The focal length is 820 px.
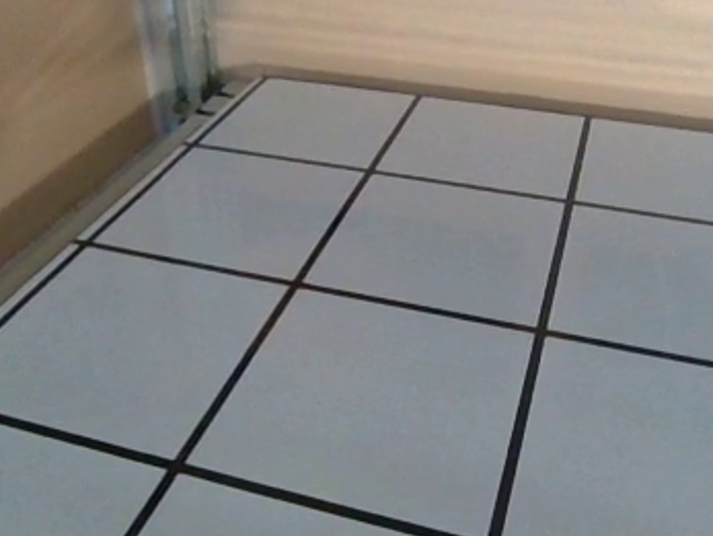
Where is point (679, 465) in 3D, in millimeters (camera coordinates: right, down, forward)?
(101, 62, 252)

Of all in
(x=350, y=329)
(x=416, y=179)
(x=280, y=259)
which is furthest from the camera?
(x=416, y=179)

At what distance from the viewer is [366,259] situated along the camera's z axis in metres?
0.347

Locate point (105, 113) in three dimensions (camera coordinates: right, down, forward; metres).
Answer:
(-0.152, -0.094, 0.494)

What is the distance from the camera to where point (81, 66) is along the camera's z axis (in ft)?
1.528

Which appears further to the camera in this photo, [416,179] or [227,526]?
[416,179]

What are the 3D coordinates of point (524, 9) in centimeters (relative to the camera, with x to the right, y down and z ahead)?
(9.7, -15.0, 46.4)

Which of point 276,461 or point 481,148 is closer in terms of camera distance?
point 276,461

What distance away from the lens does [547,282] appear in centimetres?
33.2

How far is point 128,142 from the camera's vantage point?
1.717ft

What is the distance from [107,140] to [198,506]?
1.036 ft

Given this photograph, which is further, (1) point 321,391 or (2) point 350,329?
(2) point 350,329

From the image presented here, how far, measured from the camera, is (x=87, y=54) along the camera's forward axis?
47.0cm

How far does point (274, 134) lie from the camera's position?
446 millimetres

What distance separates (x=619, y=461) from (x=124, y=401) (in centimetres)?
16.4

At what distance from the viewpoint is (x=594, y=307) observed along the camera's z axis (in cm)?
31.8

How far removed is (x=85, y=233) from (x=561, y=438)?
227 mm

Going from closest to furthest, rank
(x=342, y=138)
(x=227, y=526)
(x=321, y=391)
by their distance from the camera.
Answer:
(x=227, y=526)
(x=321, y=391)
(x=342, y=138)

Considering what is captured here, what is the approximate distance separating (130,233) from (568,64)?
270 mm

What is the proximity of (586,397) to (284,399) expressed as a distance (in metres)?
0.103

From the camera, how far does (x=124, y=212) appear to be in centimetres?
38.2

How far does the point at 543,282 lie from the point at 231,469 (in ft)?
0.491

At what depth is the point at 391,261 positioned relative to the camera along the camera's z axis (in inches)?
13.61
